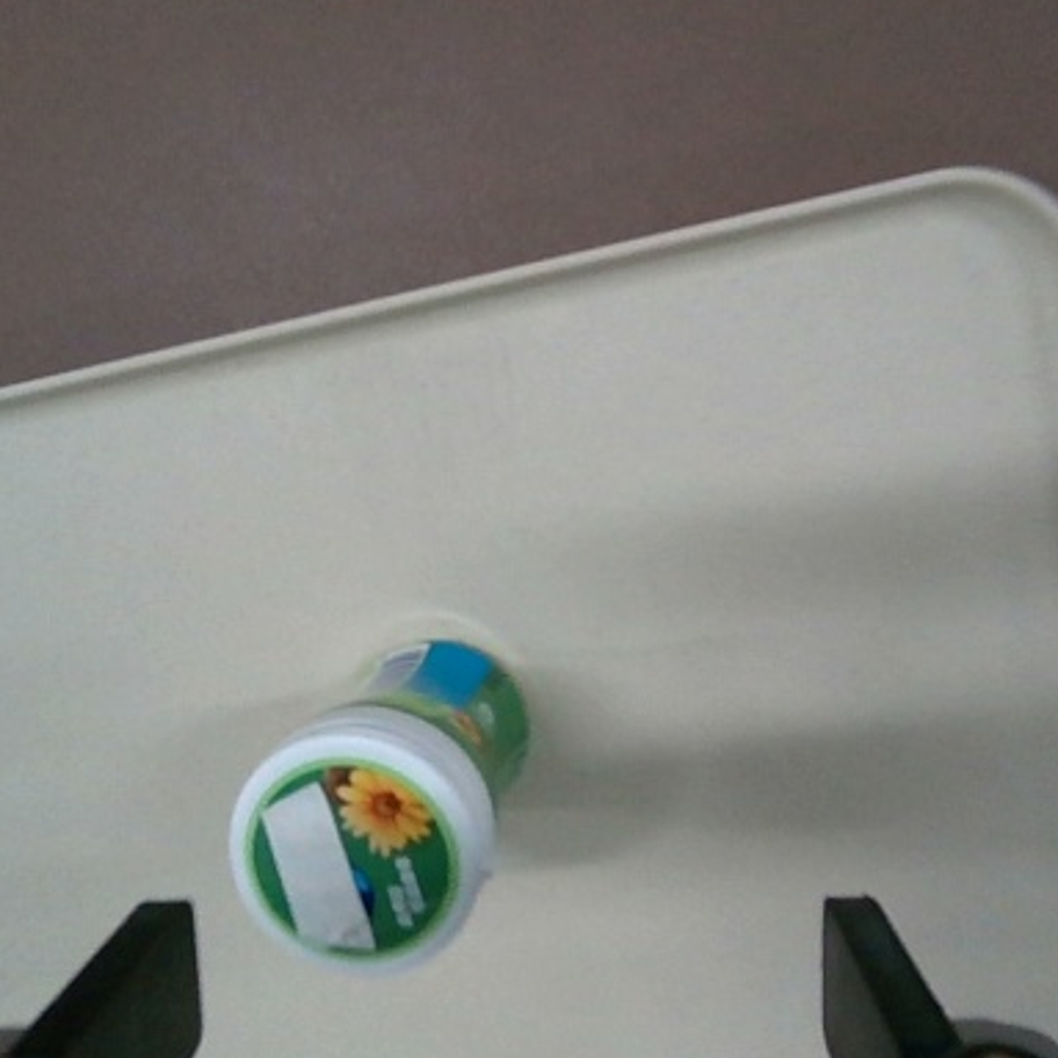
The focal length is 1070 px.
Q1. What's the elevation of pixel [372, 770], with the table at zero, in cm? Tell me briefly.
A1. Its height is 8.2 cm.

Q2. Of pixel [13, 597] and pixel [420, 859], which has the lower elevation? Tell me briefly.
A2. Pixel [13, 597] is lower.

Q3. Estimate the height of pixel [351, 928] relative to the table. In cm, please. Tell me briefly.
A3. Its height is 8.3 cm.

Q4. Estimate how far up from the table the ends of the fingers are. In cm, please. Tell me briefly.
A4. The drop is 14.6 cm.

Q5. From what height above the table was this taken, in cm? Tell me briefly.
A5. It's 28.9 cm up.

